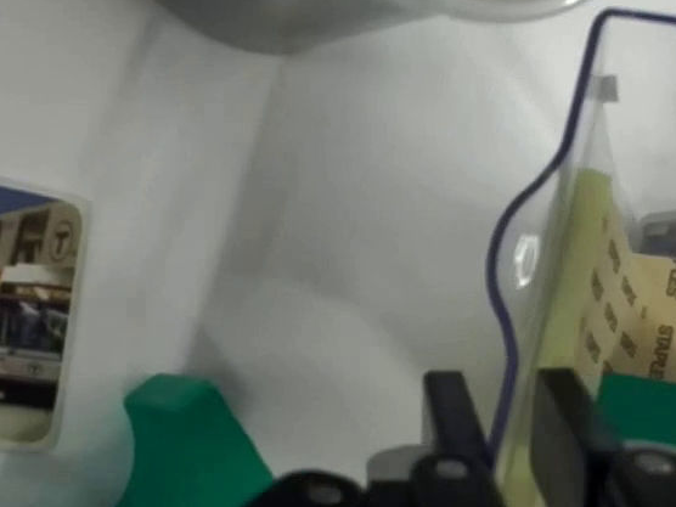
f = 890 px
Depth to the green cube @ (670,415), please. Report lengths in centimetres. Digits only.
21.4
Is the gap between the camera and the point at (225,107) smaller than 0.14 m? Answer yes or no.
no
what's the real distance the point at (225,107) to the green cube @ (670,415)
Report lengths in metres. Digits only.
0.129
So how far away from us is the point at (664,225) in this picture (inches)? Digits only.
10.5
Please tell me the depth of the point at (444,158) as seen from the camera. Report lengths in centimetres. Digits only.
24.4
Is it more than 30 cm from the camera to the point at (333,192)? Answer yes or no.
no
